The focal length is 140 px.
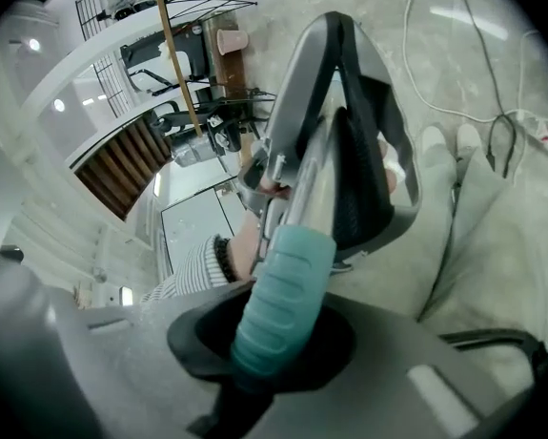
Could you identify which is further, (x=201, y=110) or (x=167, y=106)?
(x=167, y=106)

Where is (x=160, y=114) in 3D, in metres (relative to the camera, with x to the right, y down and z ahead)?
(-1.873, -1.711, 1.635)

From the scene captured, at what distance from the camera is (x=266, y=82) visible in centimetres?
105.4

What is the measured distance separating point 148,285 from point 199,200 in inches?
79.05

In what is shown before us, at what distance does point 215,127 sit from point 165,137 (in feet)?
9.065

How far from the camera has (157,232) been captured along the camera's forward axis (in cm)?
292.9

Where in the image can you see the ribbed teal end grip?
(282, 297)

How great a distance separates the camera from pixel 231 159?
3604mm

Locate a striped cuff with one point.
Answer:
(188, 267)

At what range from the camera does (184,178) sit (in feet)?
12.062

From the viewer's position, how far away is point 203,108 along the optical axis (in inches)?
42.02

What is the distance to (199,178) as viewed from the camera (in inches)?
147.94

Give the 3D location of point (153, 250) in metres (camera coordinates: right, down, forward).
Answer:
(-2.625, 0.723, 2.574)

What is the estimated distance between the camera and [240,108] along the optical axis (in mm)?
1291

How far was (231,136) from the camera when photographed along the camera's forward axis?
1384 millimetres

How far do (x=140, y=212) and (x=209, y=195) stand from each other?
211.0cm

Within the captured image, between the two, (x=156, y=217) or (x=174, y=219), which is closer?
(x=174, y=219)

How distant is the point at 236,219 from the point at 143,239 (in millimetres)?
2292

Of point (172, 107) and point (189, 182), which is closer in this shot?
point (172, 107)
